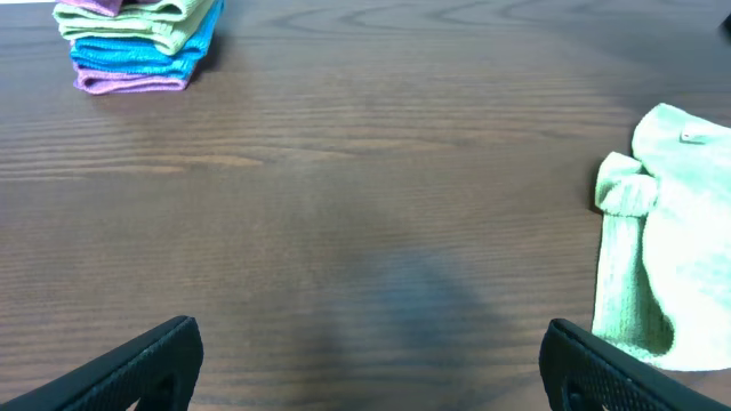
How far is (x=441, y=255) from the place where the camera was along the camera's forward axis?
0.245 meters

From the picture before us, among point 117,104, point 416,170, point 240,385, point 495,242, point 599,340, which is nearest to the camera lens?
point 599,340

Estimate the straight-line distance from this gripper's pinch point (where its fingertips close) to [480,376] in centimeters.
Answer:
13.1

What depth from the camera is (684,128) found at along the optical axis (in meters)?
0.320

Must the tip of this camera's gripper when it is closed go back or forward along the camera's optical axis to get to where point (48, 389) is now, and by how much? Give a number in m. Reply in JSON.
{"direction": "back", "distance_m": 0.037}

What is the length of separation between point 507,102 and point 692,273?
0.199 meters

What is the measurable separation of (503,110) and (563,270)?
16.9 cm

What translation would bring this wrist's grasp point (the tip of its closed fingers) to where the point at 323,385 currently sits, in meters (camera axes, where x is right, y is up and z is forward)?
(-0.023, -0.060, 0.099)

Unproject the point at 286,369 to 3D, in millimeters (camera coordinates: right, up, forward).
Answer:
(-44, -88, 199)

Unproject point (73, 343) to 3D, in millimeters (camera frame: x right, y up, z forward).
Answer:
(-166, -77, 206)

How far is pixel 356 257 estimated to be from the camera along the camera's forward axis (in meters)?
0.243

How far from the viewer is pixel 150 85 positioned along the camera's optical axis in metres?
0.356

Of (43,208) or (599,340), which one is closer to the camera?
(599,340)

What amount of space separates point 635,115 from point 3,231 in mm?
519

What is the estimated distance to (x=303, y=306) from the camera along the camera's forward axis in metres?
0.222

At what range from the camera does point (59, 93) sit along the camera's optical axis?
0.358 meters

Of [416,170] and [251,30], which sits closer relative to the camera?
[416,170]

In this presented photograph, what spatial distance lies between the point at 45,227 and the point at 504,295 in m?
0.313

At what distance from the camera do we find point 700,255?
24.5 cm

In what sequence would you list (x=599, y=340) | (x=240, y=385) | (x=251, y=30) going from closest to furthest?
(x=599, y=340), (x=240, y=385), (x=251, y=30)

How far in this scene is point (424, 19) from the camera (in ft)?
1.517

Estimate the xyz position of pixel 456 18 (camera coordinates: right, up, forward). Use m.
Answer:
(0.110, 0.237, 0.465)

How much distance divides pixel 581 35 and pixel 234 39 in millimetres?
412

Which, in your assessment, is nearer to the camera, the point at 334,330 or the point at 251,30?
the point at 334,330

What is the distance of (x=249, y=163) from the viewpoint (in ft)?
0.977

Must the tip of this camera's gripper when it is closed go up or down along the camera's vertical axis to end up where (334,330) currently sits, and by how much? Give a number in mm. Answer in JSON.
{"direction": "down", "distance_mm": 38}

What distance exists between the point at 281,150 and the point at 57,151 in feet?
0.613
